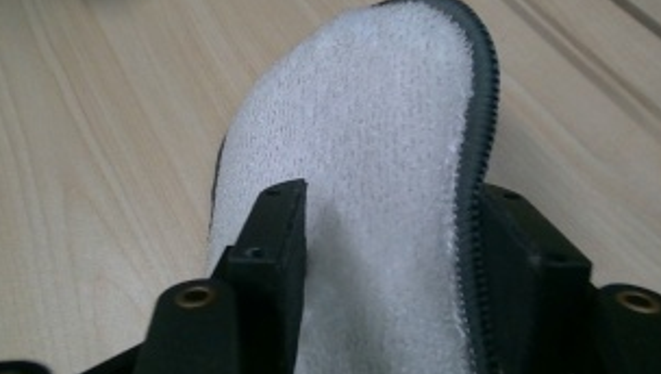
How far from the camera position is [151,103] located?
0.623 feet

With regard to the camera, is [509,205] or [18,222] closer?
[509,205]

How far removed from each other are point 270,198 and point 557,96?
0.126 meters

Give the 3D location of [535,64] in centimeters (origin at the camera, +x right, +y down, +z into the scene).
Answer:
(7.8, -4.7, 17.6)

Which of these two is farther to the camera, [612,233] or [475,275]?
[612,233]

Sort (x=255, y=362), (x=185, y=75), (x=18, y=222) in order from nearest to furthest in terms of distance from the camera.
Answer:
(x=255, y=362) < (x=18, y=222) < (x=185, y=75)

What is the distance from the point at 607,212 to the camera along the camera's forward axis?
0.147 metres

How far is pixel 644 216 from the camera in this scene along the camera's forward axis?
0.145m

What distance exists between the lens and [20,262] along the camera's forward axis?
0.540 feet

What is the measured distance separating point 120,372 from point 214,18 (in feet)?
0.582

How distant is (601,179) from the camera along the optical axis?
0.152m

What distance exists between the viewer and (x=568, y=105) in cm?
16.6

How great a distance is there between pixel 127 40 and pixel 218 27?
4.1cm

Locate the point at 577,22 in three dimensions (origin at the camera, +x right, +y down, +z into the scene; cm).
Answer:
(9.7, -6.5, 18.3)

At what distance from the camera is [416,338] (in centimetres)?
8.4

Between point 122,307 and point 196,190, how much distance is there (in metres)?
0.045

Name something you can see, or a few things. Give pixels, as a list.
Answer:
- white insole (370, 140)

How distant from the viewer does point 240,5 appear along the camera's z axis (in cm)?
21.0
